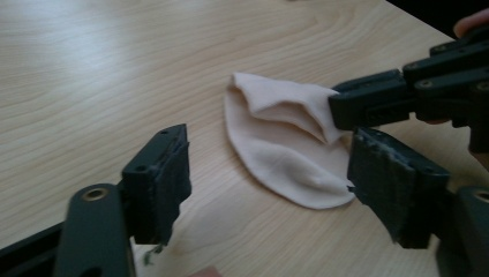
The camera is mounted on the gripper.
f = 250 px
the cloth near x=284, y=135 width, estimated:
7.1 centimeters
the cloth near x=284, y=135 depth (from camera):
17.2 centimeters
